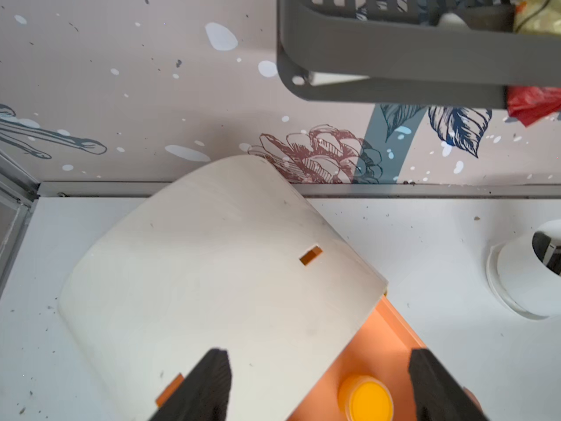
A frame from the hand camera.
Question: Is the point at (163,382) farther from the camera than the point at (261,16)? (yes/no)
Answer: no

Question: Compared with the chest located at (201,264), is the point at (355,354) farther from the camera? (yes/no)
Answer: yes

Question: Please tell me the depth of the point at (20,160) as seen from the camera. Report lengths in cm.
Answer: 50.3

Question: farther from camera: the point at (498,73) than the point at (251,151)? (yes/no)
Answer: no

